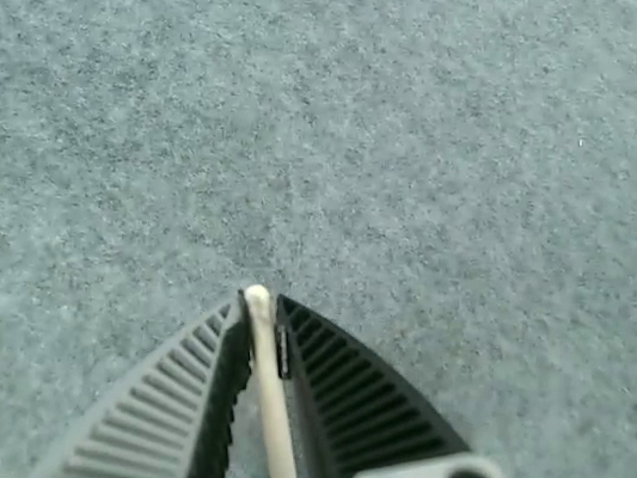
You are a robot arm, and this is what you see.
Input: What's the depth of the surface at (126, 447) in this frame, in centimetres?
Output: Close to 8.4 cm.
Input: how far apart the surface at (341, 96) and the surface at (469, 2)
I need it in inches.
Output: Just about 4.5 in.
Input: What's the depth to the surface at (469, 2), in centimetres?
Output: It's roughly 30.8 cm from the lens.
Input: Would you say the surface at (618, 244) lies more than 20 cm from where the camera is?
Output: Yes
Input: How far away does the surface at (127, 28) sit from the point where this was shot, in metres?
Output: It's about 0.227 m away.
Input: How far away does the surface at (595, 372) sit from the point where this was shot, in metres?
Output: That's 0.234 m.
